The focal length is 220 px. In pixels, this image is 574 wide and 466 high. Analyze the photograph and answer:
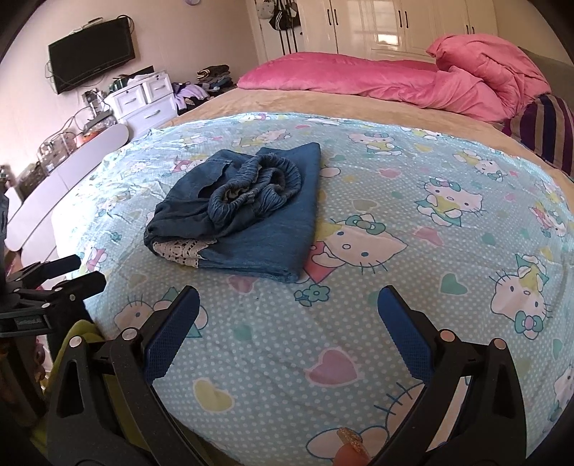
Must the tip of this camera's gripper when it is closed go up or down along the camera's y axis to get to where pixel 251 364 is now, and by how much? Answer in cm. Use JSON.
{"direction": "down", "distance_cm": 6.4}

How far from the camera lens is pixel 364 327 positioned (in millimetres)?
145

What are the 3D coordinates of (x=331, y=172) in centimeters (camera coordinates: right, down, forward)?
(6.5, -8.1, 31.3)

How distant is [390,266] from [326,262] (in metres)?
0.060

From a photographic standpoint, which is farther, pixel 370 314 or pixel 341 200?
pixel 341 200

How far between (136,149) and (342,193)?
2.429 feet

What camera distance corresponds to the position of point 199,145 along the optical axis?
0.495 metres

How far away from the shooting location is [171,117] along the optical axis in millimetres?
1490

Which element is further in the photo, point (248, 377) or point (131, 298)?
point (131, 298)

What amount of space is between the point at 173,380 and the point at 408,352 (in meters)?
0.180

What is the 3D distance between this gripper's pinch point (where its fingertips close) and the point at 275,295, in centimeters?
5.7

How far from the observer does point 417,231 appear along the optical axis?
8.14 inches

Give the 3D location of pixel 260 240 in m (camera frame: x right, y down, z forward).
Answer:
(-0.025, 0.012, 0.207)

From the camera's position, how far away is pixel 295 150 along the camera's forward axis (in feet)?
1.083

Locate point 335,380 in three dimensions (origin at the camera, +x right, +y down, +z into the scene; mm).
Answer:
(32, 102, 119)

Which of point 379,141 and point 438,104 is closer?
point 379,141

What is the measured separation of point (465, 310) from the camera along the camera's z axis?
131 millimetres

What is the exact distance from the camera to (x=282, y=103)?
2.305 feet

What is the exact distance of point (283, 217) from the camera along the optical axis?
0.749 ft

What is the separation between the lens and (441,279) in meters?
0.160

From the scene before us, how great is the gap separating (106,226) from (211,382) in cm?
35.1

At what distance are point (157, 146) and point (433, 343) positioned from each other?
0.772 metres

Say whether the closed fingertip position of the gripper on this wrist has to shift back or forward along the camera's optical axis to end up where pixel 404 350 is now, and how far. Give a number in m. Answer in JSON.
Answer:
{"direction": "back", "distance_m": 0.058}

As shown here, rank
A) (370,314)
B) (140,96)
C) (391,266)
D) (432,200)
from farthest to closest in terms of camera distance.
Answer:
(140,96) > (432,200) > (391,266) > (370,314)

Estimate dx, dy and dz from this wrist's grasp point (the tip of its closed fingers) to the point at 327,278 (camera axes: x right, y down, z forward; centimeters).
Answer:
(3.3, 0.7, 5.5)

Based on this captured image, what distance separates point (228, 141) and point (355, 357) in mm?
492

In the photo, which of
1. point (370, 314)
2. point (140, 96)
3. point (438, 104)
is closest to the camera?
point (370, 314)
